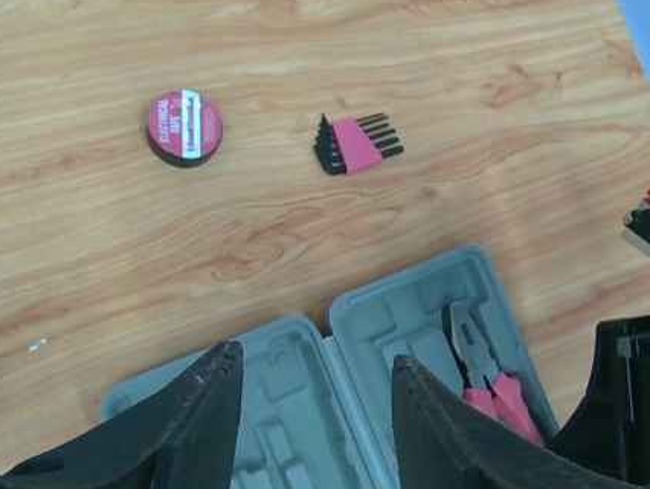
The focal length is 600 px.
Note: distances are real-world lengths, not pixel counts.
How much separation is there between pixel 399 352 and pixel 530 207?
0.545 ft

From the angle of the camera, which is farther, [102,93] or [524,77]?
[524,77]

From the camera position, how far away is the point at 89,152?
13.03 inches

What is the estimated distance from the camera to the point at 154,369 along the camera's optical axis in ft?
0.96

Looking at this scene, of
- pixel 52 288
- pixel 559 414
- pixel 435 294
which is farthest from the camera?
pixel 559 414

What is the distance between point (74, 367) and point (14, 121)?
13.5 centimetres

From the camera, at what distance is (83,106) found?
1.102 ft

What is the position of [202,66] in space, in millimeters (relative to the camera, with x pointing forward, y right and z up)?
(370, -75, 108)

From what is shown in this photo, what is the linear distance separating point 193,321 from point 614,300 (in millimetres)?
319

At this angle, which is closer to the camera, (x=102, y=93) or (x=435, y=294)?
(x=102, y=93)

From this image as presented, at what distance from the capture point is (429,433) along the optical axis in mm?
94

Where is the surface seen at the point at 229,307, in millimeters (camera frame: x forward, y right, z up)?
(339, -54, -36)

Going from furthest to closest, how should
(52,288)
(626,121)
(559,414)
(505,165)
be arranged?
1. (626,121)
2. (505,165)
3. (559,414)
4. (52,288)

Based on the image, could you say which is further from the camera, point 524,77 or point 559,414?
point 524,77

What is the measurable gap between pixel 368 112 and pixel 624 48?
273mm

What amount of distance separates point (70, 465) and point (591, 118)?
1.653 ft

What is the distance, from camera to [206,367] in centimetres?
12.7

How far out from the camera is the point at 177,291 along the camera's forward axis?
0.33 meters

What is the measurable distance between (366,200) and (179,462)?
316 millimetres

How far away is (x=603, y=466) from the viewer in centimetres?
30.0

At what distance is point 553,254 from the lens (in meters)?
0.44

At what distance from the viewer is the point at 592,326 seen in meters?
0.44

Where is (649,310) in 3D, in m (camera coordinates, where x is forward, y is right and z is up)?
(0.465, 0.254, -0.052)
